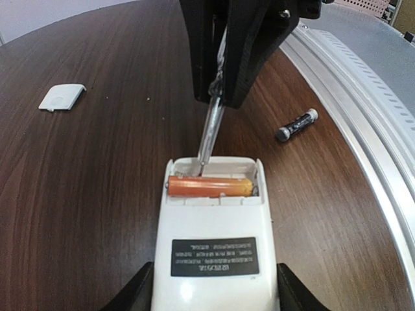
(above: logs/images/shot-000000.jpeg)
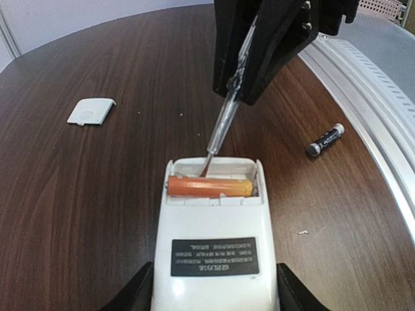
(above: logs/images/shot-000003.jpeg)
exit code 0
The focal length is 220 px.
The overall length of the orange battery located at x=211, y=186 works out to 4 cm.
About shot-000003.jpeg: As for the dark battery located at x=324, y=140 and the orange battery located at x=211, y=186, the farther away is the dark battery.
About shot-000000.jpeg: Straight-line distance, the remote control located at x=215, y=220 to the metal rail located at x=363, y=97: 21 cm.
